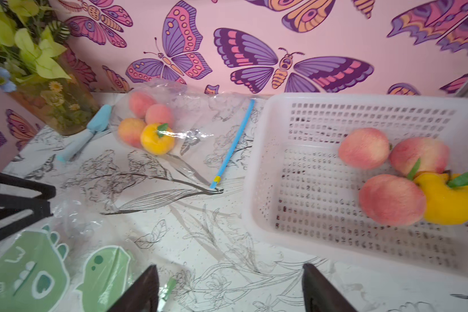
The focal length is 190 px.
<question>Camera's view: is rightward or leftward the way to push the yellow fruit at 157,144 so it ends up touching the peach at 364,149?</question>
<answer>Rightward</answer>
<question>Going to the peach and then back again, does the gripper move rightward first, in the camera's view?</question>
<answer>Yes</answer>
